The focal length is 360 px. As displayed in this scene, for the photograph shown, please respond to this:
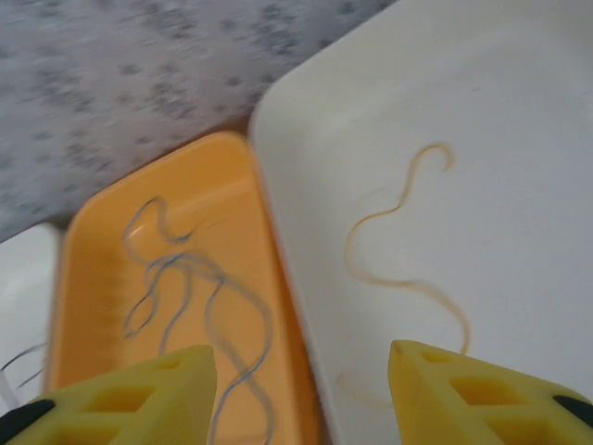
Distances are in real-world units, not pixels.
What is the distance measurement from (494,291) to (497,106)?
15.0cm

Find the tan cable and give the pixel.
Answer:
(400, 283)

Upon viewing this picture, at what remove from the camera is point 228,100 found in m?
0.35

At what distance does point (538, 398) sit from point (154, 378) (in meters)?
0.07

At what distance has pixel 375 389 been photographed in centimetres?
26.2

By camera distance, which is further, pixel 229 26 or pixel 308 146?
pixel 308 146

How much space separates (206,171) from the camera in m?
0.37

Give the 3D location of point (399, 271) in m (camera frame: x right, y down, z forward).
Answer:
(0.081, 0.038, 0.287)

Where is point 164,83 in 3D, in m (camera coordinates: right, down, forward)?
(-0.118, -0.123, 0.317)

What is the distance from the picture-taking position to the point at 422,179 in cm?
30.2

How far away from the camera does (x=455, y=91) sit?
1.023ft

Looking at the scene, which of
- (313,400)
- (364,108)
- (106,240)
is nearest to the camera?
(313,400)

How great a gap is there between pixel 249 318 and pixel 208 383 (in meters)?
0.25

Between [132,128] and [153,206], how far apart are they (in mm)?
91

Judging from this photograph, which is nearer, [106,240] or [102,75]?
[102,75]

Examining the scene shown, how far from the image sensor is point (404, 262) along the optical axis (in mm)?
288

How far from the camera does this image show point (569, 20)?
0.838ft

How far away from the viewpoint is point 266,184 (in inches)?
11.20
